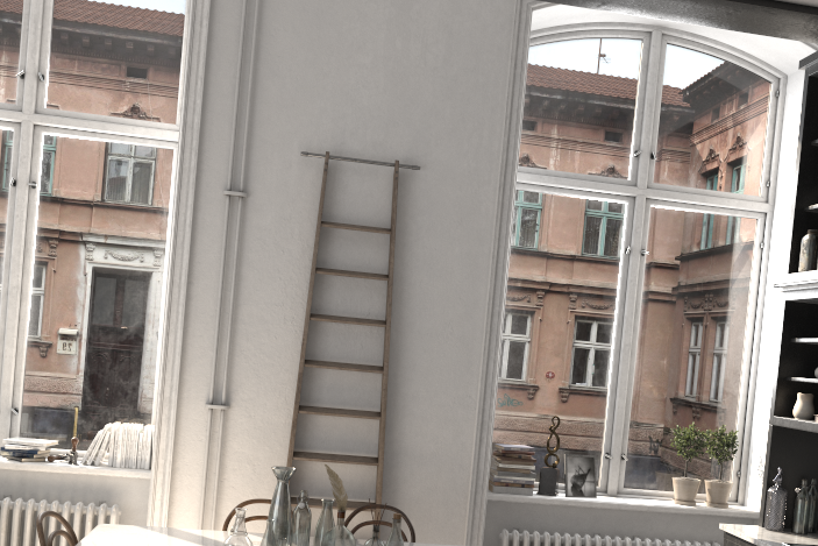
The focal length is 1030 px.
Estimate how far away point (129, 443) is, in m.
5.94
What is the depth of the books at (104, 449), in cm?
590.9
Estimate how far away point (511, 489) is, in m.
6.27
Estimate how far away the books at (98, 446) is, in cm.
590.3
